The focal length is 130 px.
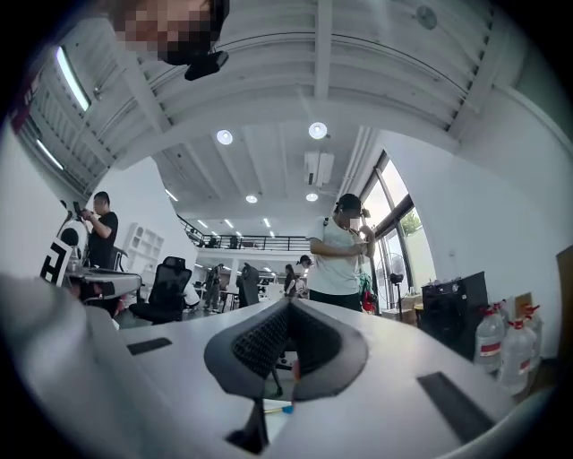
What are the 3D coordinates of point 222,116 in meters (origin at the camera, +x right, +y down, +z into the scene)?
(-0.714, -1.234, 1.110)

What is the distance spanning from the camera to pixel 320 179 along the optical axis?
5674 millimetres

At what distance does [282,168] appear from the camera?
231.71 inches

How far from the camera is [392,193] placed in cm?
330.1

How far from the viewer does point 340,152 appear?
475.3 centimetres

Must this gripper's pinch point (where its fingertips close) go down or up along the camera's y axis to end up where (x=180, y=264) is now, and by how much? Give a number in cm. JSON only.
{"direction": "down", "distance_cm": 41.7}

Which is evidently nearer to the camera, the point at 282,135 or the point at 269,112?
the point at 269,112

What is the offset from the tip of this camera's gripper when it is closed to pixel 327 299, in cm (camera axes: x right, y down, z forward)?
(28.9, 45.6, 81.5)

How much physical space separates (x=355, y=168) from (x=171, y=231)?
684.5 centimetres

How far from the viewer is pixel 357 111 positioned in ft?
3.342

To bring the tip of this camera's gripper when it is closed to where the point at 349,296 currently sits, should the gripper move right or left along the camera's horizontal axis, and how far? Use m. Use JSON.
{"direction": "right", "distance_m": 0.449}

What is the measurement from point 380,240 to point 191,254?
701.9 centimetres

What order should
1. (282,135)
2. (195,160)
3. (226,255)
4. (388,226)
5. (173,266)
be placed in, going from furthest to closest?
(226,255)
(195,160)
(282,135)
(388,226)
(173,266)

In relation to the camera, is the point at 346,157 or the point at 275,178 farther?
the point at 275,178

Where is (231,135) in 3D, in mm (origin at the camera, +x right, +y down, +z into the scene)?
(-1900, -3141, 3741)

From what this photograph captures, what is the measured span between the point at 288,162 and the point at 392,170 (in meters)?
4.004

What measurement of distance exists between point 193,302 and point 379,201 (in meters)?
6.612

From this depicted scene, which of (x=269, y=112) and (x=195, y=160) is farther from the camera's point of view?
(x=195, y=160)

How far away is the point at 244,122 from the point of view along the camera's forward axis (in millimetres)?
1187

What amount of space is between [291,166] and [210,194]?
203.99 inches

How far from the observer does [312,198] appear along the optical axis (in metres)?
6.520

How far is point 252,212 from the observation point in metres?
7.703

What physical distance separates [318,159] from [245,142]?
2.992 m

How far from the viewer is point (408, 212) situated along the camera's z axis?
2677 millimetres

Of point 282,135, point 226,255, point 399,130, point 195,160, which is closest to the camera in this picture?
point 399,130

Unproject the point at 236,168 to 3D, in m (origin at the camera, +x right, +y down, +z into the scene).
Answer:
(-2.511, -3.025, 5.945)

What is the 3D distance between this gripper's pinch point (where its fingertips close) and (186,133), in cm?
207.9
